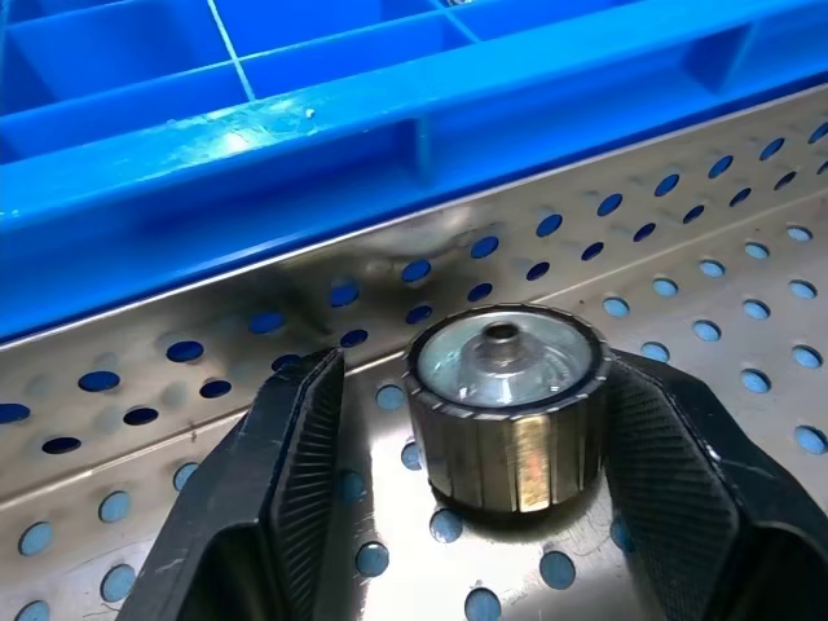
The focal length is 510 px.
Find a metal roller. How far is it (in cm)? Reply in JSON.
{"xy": [505, 378], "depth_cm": 8.3}
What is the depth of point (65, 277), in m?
0.075
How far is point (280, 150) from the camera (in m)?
0.070
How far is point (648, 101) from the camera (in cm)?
9.7
